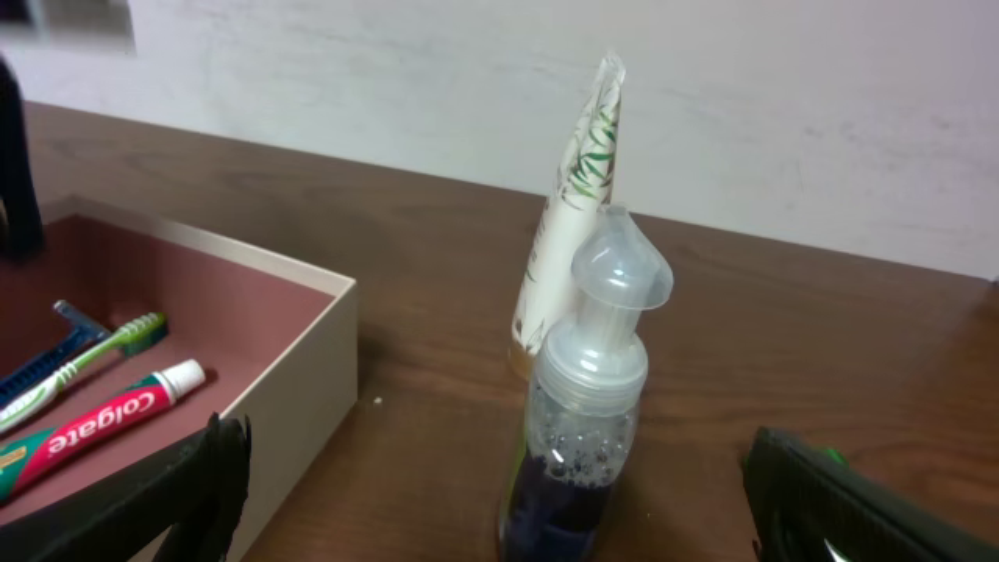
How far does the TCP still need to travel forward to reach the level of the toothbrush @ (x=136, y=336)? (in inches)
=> 7.4 in
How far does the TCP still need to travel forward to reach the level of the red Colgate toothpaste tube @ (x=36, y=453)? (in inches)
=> 4.2 in
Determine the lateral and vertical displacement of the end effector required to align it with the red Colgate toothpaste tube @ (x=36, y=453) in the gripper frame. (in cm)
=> Left by 21.5 cm, down by 10.1 cm
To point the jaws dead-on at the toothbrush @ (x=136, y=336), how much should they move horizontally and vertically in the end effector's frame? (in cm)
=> Left by 21.7 cm, down by 8.6 cm
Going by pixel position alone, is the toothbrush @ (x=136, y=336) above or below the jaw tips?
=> Above
